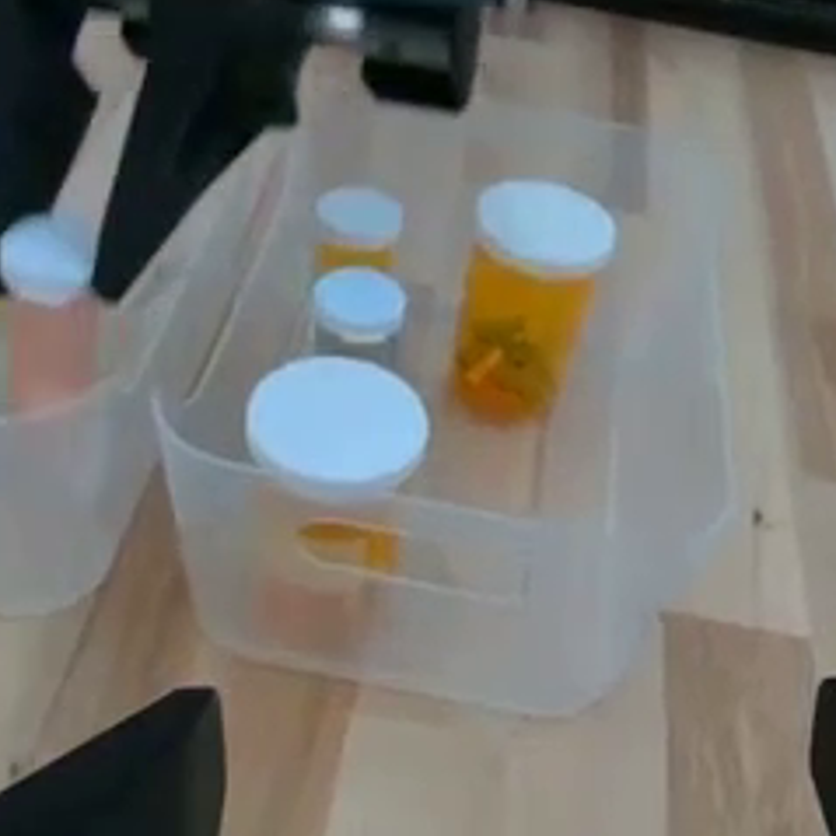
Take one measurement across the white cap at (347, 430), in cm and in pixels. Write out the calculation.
Actual span ≈ 4.5 cm
Opposite edges: (246, 430), (428, 430)
Apparent span = 428 − 246 = 182 px
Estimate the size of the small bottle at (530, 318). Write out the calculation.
Actual span ≈ 8.0 cm
Opposite edges: (513, 422), (553, 184)
Apparent span = √((553 − 513)² + (422 − 184)²) = 241 px
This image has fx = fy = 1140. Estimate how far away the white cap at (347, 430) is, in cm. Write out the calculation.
Depth = focal length × actual span / apparent span = 1140 × 4.5 / 182 = 28.2 cm
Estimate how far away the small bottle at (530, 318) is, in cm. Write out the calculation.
Depth = focal length × actual span / apparent span = 1140 × 8.0 / 241 = 37.8 cm
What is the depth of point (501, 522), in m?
0.25
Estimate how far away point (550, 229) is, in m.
0.35
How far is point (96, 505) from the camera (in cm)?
29.2
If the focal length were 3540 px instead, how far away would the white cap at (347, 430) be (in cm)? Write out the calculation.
Depth = focal length × actual span / apparent span = 3540 × 4.5 / 182 = 87.5 cm
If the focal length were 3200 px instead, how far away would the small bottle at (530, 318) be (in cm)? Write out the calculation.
Depth = focal length × actual span / apparent span = 3200 × 8.0 / 241 = 106.2 cm
